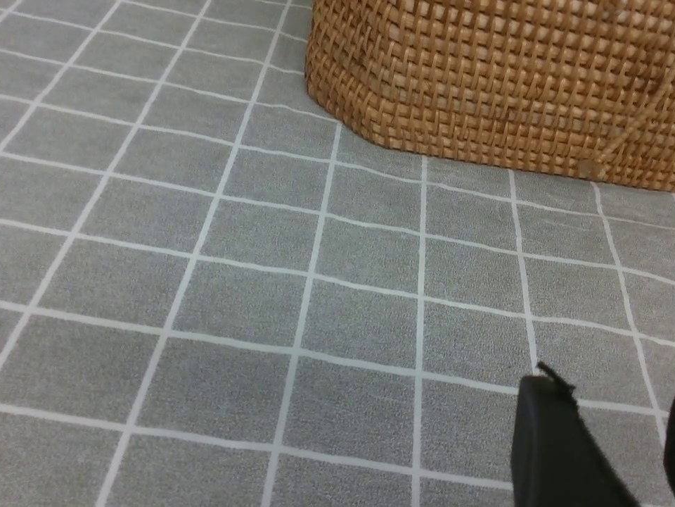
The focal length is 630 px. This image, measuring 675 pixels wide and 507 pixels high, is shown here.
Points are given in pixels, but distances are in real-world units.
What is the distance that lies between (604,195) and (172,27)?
0.27 m

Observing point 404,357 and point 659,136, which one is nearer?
point 404,357

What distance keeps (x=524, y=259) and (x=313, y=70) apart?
0.15 metres

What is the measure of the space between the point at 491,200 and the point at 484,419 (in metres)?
0.13

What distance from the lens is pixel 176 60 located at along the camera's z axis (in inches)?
14.10

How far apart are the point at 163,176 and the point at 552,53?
18.8 cm

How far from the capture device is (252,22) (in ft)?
1.32

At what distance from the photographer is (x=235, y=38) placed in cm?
38.5

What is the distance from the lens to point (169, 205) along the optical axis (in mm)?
279

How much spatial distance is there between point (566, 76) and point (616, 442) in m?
0.17

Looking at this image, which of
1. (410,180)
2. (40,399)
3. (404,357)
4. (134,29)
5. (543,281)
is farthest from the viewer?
(134,29)

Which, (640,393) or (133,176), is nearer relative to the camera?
(640,393)

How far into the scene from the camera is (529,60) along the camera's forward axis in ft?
0.97

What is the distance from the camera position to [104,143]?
301 millimetres

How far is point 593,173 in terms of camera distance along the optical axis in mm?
337

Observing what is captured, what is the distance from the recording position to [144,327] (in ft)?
0.77

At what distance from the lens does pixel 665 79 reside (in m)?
0.30

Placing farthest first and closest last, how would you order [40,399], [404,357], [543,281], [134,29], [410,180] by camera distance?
[134,29] → [410,180] → [543,281] → [404,357] → [40,399]

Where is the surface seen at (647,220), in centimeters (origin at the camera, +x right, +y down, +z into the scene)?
(16.4, -1.7, 32.9)

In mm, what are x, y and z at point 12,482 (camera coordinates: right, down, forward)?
(-94, 66, 190)

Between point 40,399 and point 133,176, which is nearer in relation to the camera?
point 40,399

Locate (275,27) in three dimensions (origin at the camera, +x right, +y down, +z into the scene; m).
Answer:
(-0.038, -0.141, 0.403)

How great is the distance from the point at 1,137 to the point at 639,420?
294 millimetres
